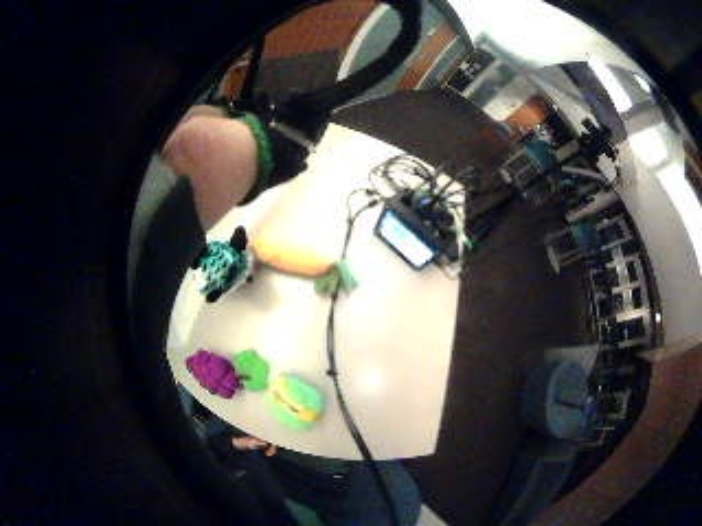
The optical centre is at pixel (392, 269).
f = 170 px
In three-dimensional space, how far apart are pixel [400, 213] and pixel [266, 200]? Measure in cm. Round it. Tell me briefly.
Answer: Pixel [400, 213] and pixel [266, 200] are 31 centimeters apart.
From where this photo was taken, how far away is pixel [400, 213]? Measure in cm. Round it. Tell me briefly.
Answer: The distance between the lens and pixel [400, 213] is 27 centimeters.
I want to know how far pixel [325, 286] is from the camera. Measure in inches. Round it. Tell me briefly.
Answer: The camera sees pixel [325, 286] at a depth of 11 inches.
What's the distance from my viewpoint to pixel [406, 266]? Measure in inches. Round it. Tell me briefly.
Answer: The camera is separated from pixel [406, 266] by 14 inches.
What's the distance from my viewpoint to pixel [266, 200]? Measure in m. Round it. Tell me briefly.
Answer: The camera is separated from pixel [266, 200] by 0.30 meters.
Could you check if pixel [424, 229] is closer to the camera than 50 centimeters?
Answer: Yes.
